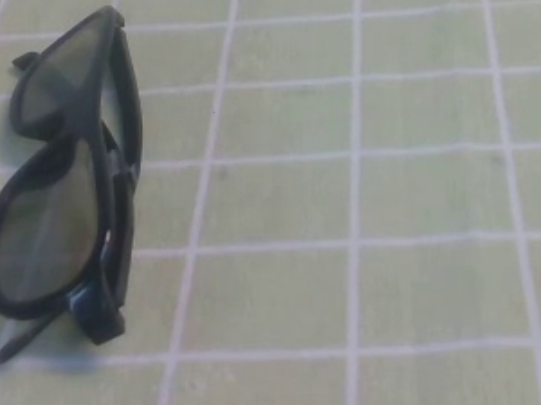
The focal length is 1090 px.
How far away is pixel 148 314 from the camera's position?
32.2cm

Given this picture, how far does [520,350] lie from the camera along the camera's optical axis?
29.4 cm

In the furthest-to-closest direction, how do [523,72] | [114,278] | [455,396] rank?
1. [523,72]
2. [114,278]
3. [455,396]

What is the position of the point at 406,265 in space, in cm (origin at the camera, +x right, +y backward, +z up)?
(4.0, -32.2, -1.9)

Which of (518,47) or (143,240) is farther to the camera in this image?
(518,47)

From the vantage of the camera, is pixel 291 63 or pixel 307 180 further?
pixel 291 63

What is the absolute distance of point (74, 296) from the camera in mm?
311

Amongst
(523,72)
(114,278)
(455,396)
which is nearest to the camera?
(455,396)

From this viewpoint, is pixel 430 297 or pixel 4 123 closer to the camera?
pixel 430 297

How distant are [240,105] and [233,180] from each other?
0.134 ft

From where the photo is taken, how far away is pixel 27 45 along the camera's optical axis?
438 millimetres

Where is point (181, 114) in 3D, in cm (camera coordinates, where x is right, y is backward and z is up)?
(-3.2, -39.1, 3.2)

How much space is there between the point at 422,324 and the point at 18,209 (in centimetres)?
13.6

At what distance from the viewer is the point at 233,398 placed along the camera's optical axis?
0.29 meters

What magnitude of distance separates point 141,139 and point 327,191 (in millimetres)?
72

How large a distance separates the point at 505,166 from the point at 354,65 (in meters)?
0.08

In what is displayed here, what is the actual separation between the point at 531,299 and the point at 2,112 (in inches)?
8.15

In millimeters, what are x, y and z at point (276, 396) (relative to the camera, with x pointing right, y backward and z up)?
(2, -294, -52)

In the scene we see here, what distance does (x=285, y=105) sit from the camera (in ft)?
1.27

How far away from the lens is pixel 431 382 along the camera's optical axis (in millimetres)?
290

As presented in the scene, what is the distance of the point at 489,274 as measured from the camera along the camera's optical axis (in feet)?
1.03

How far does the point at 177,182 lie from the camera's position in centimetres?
36.4

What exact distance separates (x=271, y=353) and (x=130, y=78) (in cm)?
12.9
